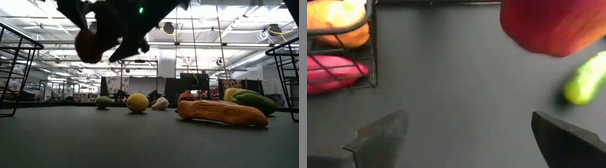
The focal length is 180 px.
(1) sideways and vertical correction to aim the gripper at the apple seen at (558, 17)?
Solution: Jog 4.0 cm right and 5.7 cm up.
